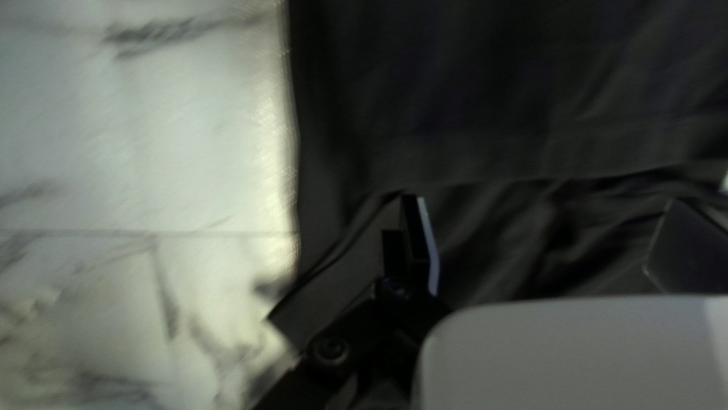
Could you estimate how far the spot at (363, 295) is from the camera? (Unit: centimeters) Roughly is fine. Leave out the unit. 24
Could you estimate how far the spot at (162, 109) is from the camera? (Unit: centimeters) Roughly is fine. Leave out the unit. 20
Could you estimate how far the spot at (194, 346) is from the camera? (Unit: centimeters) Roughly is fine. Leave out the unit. 26
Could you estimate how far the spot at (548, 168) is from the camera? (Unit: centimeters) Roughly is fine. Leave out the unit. 20
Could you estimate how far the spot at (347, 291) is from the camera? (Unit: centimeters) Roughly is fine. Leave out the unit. 23
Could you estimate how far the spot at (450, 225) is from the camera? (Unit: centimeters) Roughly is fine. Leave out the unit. 21
